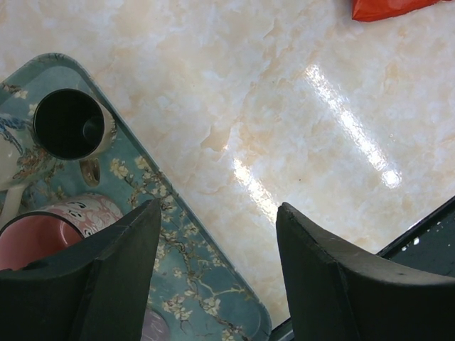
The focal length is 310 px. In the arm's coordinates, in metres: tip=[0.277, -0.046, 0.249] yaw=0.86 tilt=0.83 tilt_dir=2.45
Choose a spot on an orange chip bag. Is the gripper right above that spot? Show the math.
Orange chip bag: pixel (368, 14)
Going straight down, the gripper lands at: (219, 178)
Gap right in the picture ≈ 0.168 m
Gap up in the picture ≈ 0.188 m
Picture right, in the arm's axes = (cos(yaw), sin(yaw)) = (cos(0.86), sin(0.86)) = (0.652, 0.758)
Picture up, in the arm's axes = (-sin(yaw), cos(yaw)) = (-0.758, 0.652)
Move = gap right · picture right + gap up · picture up = 0.168 · (0.652, 0.758) + 0.188 · (-0.758, 0.652) = (-0.033, 0.250) m
Target = tip + move = (0.277, -0.046) + (-0.033, 0.250) = (0.244, 0.204) m
Distance to move = √((-0.033)² + 0.250²) = 0.252 m
Lined up (within 0.02 m)? 0.252 ≥ 0.02, so no
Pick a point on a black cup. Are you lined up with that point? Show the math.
Black cup: pixel (69, 114)
Going straight down, the gripper lands at: (219, 178)
Gap right in the picture ≈ -0.158 m
Gap up in the picture ≈ 0.071 m
Picture right, in the arm's axes = (cos(yaw), sin(yaw)) = (cos(0.86), sin(0.86)) = (0.652, 0.758)
Picture up, in the arm's axes = (-sin(yaw), cos(yaw)) = (-0.758, 0.652)
Move = gap right · picture right + gap up · picture up = -0.158 · (0.652, 0.758) + 0.071 · (-0.758, 0.652) = (-0.157, -0.073) m
Target = tip + move = (0.277, -0.046) + (-0.157, -0.073) = (0.120, -0.119) m
Distance to move = √((-0.157)² + (-0.073)²) = 0.173 m
Lined up (within 0.02 m)? 0.173 ≥ 0.02, so no
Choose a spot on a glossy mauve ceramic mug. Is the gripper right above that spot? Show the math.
Glossy mauve ceramic mug: pixel (52, 227)
Going straight down, the gripper lands at: (219, 178)
Gap right in the picture ≈ -0.192 m
Gap up in the picture ≈ -0.056 m
Picture right, in the arm's axes = (cos(yaw), sin(yaw)) = (cos(0.86), sin(0.86)) = (0.652, 0.758)
Picture up, in the arm's axes = (-sin(yaw), cos(yaw)) = (-0.758, 0.652)
Move = gap right · picture right + gap up · picture up = -0.192 · (0.652, 0.758) + (-0.056) · (-0.758, 0.652) = (-0.083, -0.182) m
Target = tip + move = (0.277, -0.046) + (-0.083, -0.182) = (0.194, -0.228) m
Distance to move = √((-0.083)² + (-0.182)²) = 0.200 m
Lined up (within 0.02 m)? 0.200 ≥ 0.02, so no
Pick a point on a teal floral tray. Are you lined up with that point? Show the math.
Teal floral tray: pixel (205, 301)
Going straight down, the gripper lands at: (219, 178)
Gap right in the picture ≈ -0.018 m
Gap up in the picture ≈ -0.158 m
Picture right, in the arm's axes = (cos(yaw), sin(yaw)) = (cos(0.86), sin(0.86)) = (0.652, 0.758)
Picture up, in the arm's axes = (-sin(yaw), cos(yaw)) = (-0.758, 0.652)
Move = gap right · picture right + gap up · picture up = -0.018 · (0.652, 0.758) + (-0.158) · (-0.758, 0.652) = (0.108, -0.117) m
Target = tip + move = (0.277, -0.046) + (0.108, -0.117) = (0.385, -0.163) m
Distance to move = √(0.108² + (-0.117)²) = 0.159 m
Lined up (within 0.02 m)? 0.159 ≥ 0.02, so no
